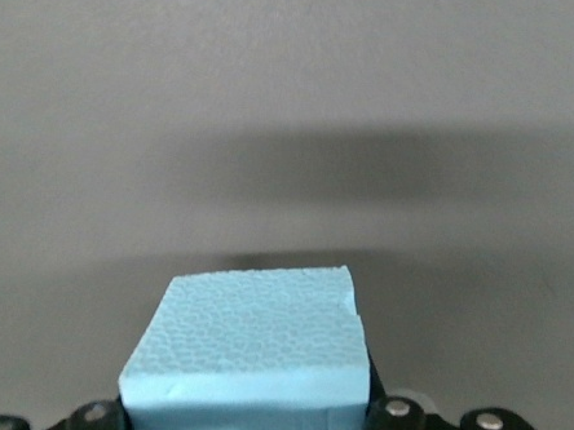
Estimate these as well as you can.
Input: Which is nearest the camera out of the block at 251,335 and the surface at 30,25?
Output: The block at 251,335.
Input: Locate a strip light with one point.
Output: Not visible.
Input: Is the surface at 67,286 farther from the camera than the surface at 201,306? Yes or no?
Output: Yes.
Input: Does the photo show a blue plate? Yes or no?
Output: No.
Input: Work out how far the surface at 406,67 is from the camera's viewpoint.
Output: 7 inches.
